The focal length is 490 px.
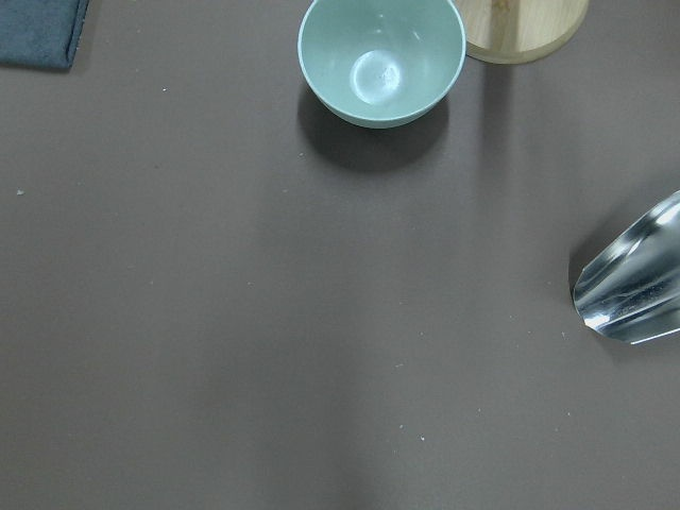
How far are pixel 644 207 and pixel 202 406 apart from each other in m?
0.404

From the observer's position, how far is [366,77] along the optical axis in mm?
437

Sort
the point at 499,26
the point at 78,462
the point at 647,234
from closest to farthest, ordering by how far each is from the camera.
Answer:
the point at 647,234, the point at 78,462, the point at 499,26

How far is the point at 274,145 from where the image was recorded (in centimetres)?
44.0

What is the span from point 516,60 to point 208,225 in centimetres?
31.1

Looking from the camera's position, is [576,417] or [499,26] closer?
[576,417]

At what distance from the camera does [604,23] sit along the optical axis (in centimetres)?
44.1

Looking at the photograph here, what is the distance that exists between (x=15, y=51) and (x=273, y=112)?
0.253 meters

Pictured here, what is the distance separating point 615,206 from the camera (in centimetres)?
41.3

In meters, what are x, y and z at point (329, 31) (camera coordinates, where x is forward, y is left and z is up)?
(0.419, 0.010, 0.190)

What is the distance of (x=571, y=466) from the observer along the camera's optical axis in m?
0.382

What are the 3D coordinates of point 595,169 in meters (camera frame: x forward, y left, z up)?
(0.419, -0.217, 0.072)

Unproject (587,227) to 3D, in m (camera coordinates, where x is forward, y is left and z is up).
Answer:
(0.412, -0.206, 0.022)

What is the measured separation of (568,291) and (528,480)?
0.503 feet

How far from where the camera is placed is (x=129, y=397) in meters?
0.411

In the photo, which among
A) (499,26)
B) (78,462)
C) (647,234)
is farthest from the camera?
(499,26)

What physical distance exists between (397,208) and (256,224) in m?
0.124

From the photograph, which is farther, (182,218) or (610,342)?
(182,218)

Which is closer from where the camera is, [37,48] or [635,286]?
[635,286]

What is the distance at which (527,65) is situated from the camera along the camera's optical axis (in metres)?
0.439

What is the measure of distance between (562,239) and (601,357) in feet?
0.327

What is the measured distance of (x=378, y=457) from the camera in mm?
392

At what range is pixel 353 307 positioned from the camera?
41.3 cm
